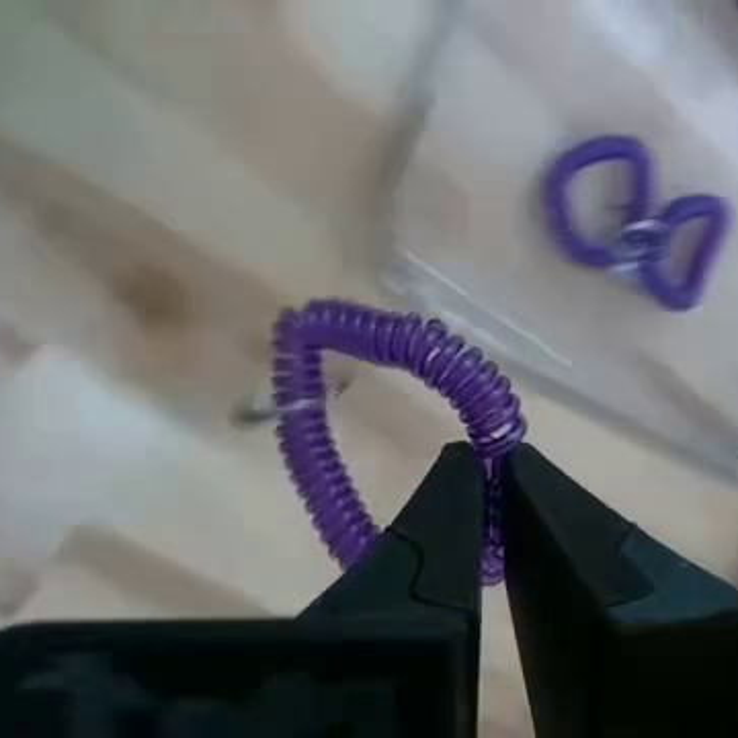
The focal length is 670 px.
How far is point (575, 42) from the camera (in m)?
0.266
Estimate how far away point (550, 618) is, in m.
0.075
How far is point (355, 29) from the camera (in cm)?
24.0
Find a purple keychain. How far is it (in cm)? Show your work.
Position in the image: (648, 226)
Opposite edges: (548, 171), (716, 255)
Size in pixels = √((716 − 548)² + (255 − 171)²) = 188 px
Actual size ≈ 8.1 cm
Distance from the camera = focal length × actual size ÷ size in pixels = 670 × 8.1 ÷ 188 = 28.9 cm
